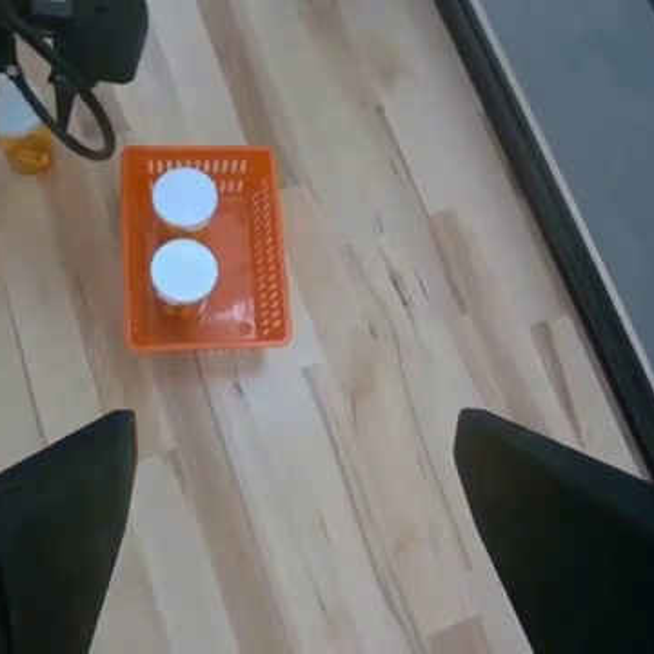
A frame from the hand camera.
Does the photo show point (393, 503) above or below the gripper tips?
In the photo, point (393, 503) is below the gripper tips.
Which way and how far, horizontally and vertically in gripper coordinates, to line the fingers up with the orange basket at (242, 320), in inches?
To line the gripper up with the orange basket at (242, 320) in its own frame, it should move 0.4 in to the left and 3.9 in down.
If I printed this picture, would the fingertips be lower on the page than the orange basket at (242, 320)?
Yes.
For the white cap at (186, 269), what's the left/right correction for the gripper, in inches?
The lateral move that lines the hand up with the white cap at (186, 269) is 1.9 in to the left.
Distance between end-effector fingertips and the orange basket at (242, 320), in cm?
Distance from the claw tips to the orange basket at (242, 320) is estimated at 35.4 cm.
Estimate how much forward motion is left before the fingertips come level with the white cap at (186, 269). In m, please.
Counting only the direction the gripper points, the white cap at (186, 269) is ahead of the jaw tips by 0.290 m.
